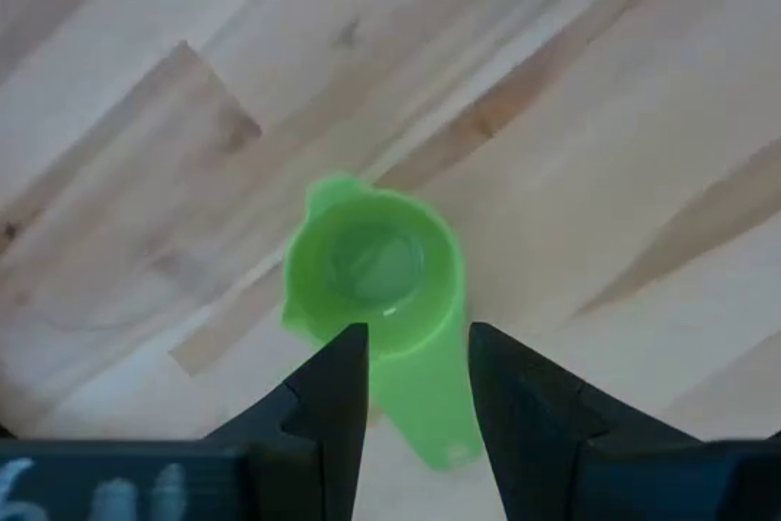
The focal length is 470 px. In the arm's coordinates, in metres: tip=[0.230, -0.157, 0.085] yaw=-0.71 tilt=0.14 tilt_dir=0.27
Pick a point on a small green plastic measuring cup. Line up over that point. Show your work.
Small green plastic measuring cup: pixel (373, 258)
Where the gripper would land: (391, 263)
Error right in the image: about -0.007 m
Error up in the image: about 0.002 m
Image right, in the arm's axes = (cos(yaw), sin(yaw)) = (cos(-0.71), sin(-0.71)) = (0.758, -0.652)
Image up, in the arm's axes = (-sin(yaw), cos(yaw)) = (0.652, 0.758)
Move = error right * image right + error up * image up = -0.007 * (0.758, -0.652) + 0.002 * (0.652, 0.758) = (-0.004, 0.006) m
Target = tip + move = (0.230, -0.157) + (-0.004, 0.006) = (0.226, -0.151) m
Distance to move = sqrt((-0.004)^2 + 0.006^2) = 0.007 m
Lined up before the move (within 0.02 m)? 0.007 < 0.02, so yes
